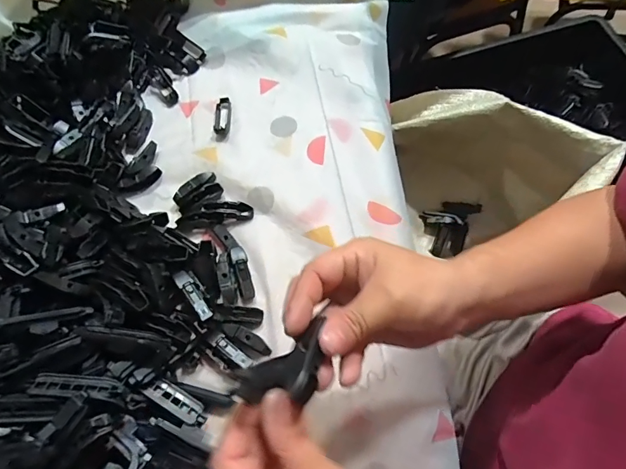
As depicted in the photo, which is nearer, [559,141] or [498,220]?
[559,141]

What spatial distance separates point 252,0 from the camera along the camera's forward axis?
547 mm

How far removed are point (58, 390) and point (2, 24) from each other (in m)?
0.464

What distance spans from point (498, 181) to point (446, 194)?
8.8cm

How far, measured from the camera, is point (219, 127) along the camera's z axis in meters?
0.480

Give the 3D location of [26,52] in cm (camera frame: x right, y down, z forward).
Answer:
(-34.2, -21.7, 48.2)

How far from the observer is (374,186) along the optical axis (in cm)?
43.0

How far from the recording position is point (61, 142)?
0.459 meters

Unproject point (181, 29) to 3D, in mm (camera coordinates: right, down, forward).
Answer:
(-174, -270, 532)

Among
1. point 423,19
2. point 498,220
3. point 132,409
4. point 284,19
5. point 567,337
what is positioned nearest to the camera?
point 132,409

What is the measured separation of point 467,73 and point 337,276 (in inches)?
32.39

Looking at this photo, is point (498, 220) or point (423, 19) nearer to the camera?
point (498, 220)

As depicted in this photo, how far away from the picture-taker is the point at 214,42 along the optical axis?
0.528 metres

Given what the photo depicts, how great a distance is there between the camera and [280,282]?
0.410m

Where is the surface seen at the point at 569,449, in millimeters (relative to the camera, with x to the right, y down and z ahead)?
(159, 133, 250)

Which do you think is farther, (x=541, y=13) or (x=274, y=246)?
(x=541, y=13)

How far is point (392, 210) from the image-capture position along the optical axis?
419 mm

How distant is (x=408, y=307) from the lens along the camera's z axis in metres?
0.231

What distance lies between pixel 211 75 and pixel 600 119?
0.797 m

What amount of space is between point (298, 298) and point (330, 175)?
9.73 inches

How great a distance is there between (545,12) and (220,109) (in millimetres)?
1230

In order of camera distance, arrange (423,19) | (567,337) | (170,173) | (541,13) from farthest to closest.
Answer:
(541,13), (423,19), (170,173), (567,337)

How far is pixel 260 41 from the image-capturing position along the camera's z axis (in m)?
0.518
